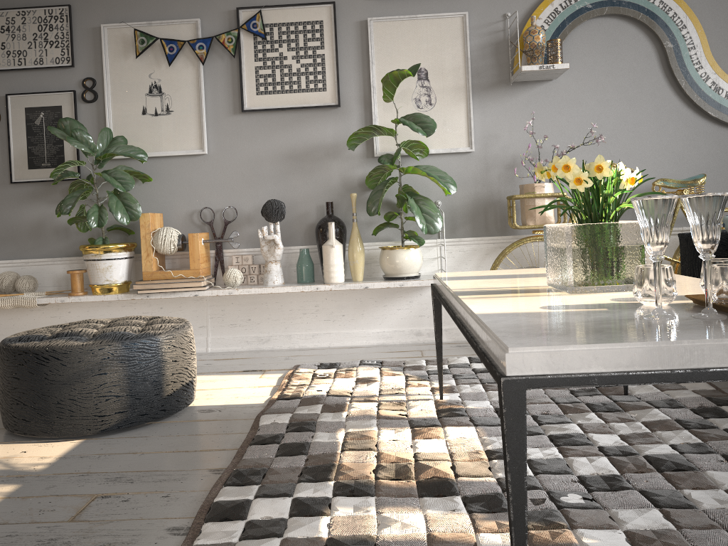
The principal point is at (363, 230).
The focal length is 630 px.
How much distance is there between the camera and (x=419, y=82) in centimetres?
363

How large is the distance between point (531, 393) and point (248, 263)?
181 centimetres

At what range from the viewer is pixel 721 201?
112 centimetres

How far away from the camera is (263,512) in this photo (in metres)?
1.52

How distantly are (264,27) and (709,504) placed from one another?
3.15 metres

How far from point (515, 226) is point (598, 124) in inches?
32.6

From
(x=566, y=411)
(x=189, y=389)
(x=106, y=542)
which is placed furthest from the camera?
(x=189, y=389)

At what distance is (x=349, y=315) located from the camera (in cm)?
369

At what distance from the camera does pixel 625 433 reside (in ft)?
6.47

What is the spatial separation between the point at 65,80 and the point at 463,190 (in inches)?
96.1

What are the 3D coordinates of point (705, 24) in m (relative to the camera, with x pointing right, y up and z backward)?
(1.96, 1.18, -3.60)

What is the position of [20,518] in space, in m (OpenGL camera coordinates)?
(-0.88, -0.74, -1.61)

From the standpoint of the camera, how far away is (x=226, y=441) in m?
2.12

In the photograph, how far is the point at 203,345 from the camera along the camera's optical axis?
3703 millimetres

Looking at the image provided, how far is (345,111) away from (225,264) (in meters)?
1.15

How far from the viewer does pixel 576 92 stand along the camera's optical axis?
11.9ft

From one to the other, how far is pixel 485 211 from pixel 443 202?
0.25m

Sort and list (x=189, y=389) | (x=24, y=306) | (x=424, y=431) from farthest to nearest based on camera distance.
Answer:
(x=24, y=306) > (x=189, y=389) > (x=424, y=431)

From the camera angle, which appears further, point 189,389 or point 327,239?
point 327,239

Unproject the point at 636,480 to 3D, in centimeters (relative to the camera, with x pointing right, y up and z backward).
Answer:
(70, -64, -161)

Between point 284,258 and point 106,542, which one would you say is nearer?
point 106,542

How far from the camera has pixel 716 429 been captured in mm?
1954

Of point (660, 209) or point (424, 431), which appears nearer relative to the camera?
point (660, 209)
